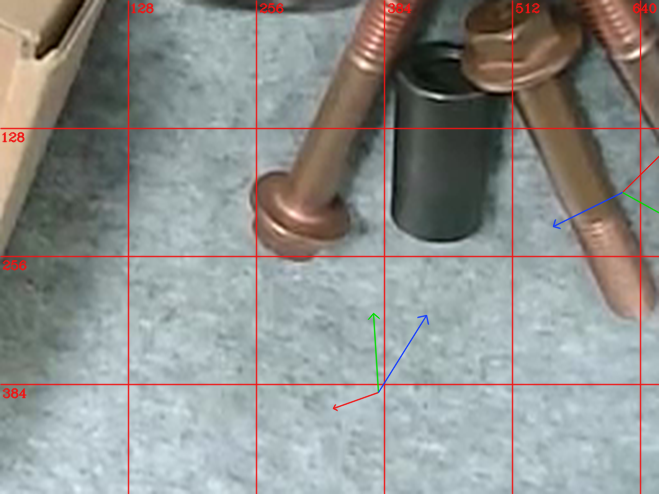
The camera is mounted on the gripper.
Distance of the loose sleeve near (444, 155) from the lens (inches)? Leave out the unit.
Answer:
8
